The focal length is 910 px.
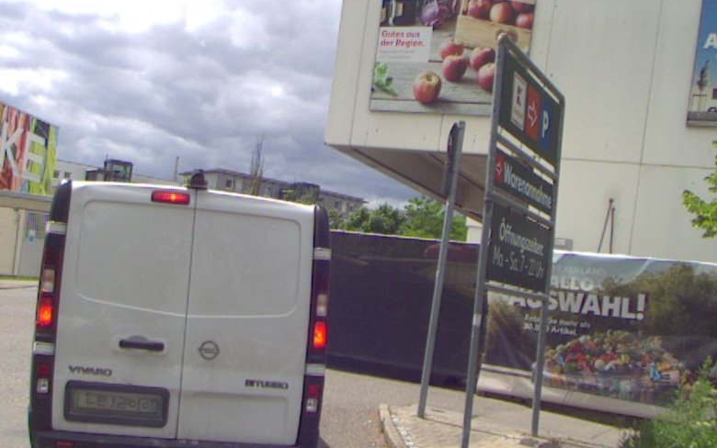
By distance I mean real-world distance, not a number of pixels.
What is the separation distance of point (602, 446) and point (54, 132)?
61.0 m

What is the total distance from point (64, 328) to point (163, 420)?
78cm

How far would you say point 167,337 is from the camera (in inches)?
208

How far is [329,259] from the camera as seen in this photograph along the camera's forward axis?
18.3 ft

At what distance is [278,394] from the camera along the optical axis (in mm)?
5430

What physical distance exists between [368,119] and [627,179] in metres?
5.92

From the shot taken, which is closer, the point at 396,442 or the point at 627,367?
the point at 396,442

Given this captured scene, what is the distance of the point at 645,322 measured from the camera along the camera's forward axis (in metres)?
11.6

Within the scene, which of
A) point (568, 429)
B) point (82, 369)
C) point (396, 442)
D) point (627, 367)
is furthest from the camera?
point (627, 367)

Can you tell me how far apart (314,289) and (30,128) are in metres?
59.8

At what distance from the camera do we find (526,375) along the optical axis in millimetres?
12091

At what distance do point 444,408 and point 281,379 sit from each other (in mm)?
5801

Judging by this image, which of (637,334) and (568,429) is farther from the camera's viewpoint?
(637,334)

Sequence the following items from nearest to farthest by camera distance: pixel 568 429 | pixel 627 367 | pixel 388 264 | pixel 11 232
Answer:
pixel 568 429 < pixel 627 367 < pixel 388 264 < pixel 11 232

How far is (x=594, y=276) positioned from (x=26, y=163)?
5509cm

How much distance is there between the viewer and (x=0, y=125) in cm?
5663

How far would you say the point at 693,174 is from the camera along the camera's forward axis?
1901 centimetres

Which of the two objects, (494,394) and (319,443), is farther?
(494,394)

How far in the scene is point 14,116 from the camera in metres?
58.2

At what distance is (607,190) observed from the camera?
19562mm

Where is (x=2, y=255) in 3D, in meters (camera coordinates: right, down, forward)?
(-15.76, 1.32, 38.82)

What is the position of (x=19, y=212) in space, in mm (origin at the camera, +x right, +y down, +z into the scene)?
(-14919, -502, 38836)

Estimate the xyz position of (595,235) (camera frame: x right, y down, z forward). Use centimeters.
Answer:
(489, 27, 1952)
